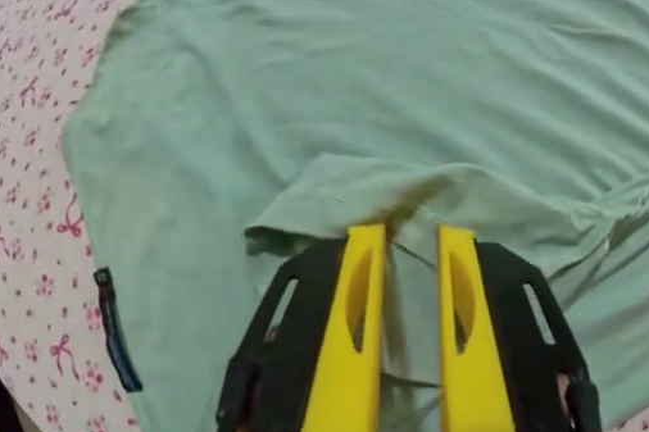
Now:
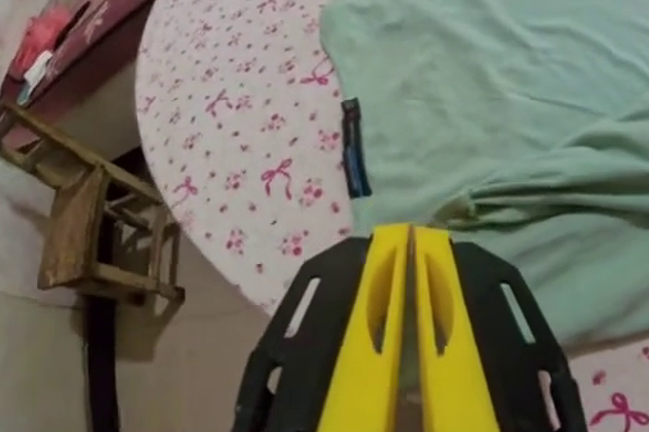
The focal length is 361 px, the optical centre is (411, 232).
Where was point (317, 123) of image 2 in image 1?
[79, 293]
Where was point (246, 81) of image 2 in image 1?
[14, 218]
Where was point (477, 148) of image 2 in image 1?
[226, 341]
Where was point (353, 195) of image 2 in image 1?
[126, 389]
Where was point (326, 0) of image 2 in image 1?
[77, 93]
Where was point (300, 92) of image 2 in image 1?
[59, 246]
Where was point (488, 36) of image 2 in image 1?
[233, 171]
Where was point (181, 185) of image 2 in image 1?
out of view
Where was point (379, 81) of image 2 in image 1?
[123, 242]
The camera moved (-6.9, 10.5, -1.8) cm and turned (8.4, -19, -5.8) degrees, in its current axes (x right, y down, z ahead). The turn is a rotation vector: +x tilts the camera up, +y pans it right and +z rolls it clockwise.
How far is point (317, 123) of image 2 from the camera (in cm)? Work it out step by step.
Match in image 1: (79, 293)
Lens distortion: too large to triangulate
Depth by eye ≈ 20.3 cm
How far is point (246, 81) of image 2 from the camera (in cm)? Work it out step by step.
Match in image 1: (14, 218)
Lens distortion: too large to triangulate
Depth by eye ≈ 23.3 cm
